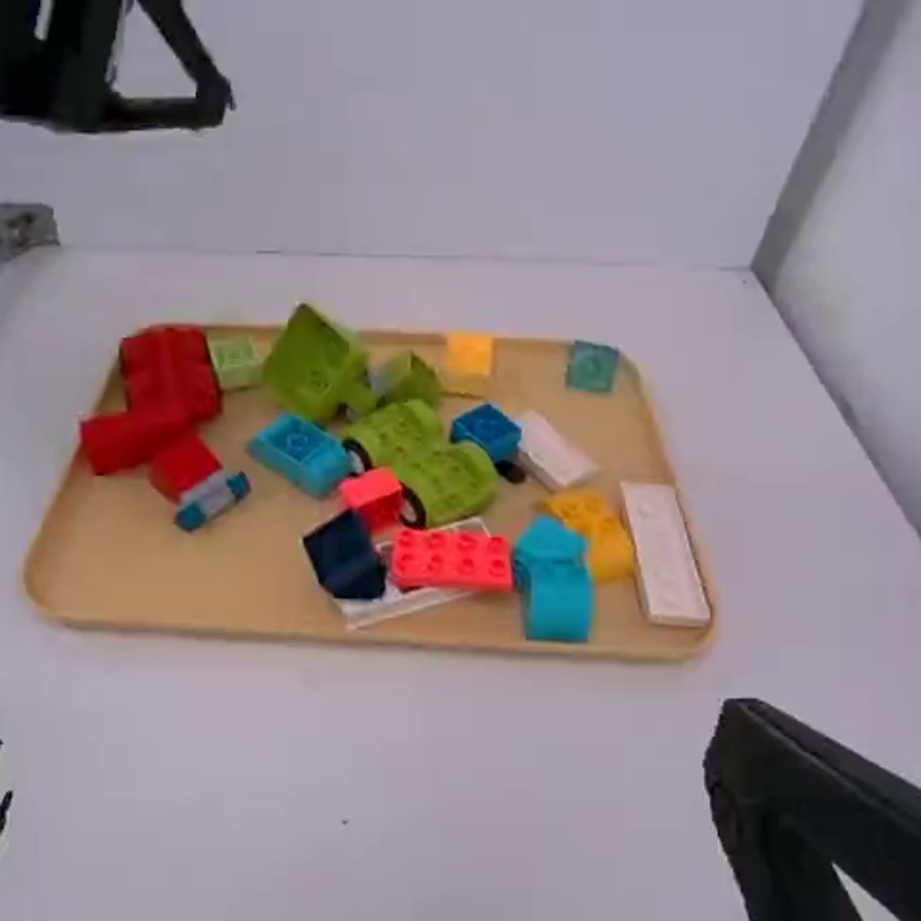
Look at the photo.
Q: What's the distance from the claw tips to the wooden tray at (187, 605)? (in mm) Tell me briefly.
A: Looks like 329 mm.
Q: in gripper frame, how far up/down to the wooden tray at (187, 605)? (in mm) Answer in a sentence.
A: Go 172 mm down.
